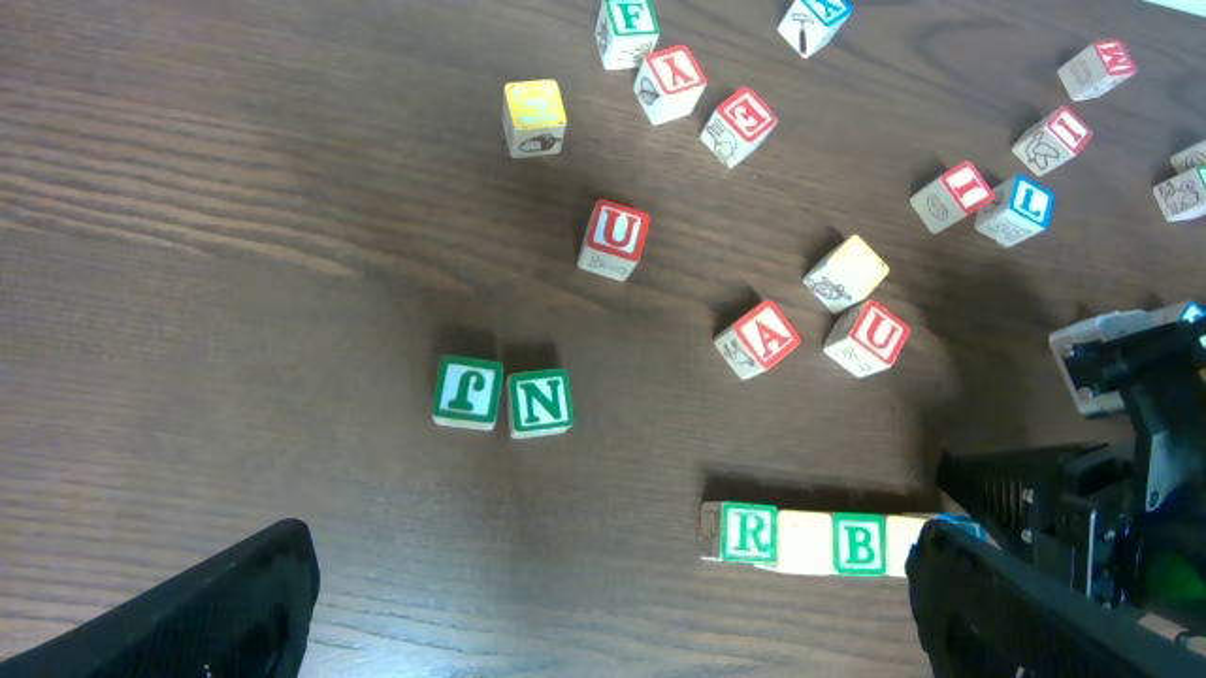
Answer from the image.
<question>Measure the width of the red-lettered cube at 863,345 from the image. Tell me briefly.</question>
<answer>0.038 m or so.</answer>
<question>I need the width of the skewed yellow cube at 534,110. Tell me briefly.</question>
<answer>Best guess: 0.035 m.</answer>
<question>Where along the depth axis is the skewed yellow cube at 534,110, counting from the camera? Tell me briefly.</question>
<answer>0.339 m, roughly.</answer>
